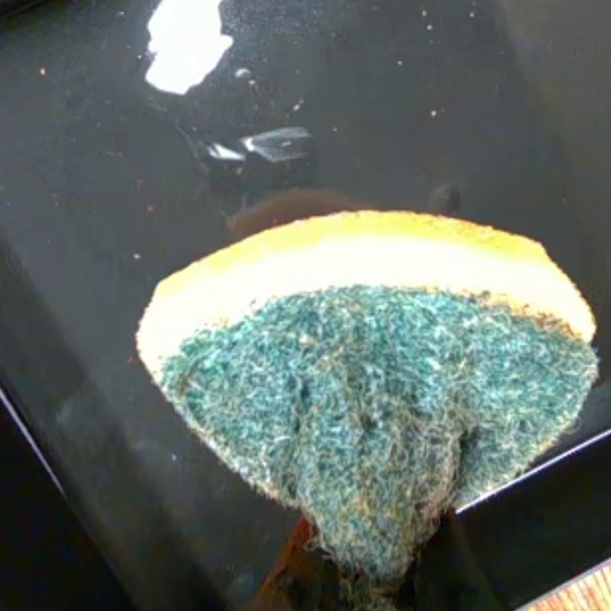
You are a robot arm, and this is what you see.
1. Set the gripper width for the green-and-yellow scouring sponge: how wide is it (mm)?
48
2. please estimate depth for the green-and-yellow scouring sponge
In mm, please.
74
